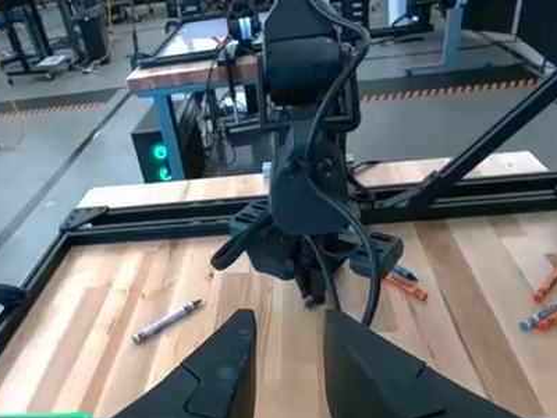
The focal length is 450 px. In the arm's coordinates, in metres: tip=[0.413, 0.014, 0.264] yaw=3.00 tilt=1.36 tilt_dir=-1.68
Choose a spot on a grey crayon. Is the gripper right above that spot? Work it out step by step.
Grey crayon: pixel (183, 312)
Going straight down, the gripper lands: below the picture
Gap right in the picture ≈ -0.128 m
Gap up in the picture ≈ 0.323 m
Picture right, in the arm's axes = (cos(yaw), sin(yaw)) = (cos(3.00), sin(3.00)) = (-0.990, 0.141)
Picture up, in the arm's axes = (-sin(yaw), cos(yaw)) = (-0.141, -0.990)
Move = gap right × picture right + gap up × picture up = -0.128 × (-0.990, 0.141) + 0.323 × (-0.141, -0.990) = (0.081, -0.338) m
Goal = tip + move = (0.413, 0.014) + (0.081, -0.338) = (0.494, -0.324) m
Distance to move = √(0.081² + (-0.338)²) = 0.348 m
Lined up (within 0.02 m)? 0.348 ≥ 0.02, so no
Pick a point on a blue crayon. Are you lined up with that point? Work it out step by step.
Blue crayon: pixel (405, 273)
Going straight down, the gripper lands: below the picture
Gap right in the picture ≈ 0.133 m
Gap up in the picture ≈ 0.349 m
Picture right, in the arm's axes = (cos(yaw), sin(yaw)) = (cos(3.00), sin(3.00)) = (-0.990, 0.141)
Picture up, in the arm's axes = (-sin(yaw), cos(yaw)) = (-0.141, -0.990)
Move = gap right × picture right + gap up × picture up = 0.133 × (-0.990, 0.141) + 0.349 × (-0.141, -0.990) = (-0.181, -0.327) m
Goal = tip + move = (0.413, 0.014) + (-0.181, -0.327) = (0.232, -0.313) m
Distance to move = √((-0.181)² + (-0.327)²) = 0.374 m
Lined up (within 0.02 m)? 0.374 ≥ 0.02, so no
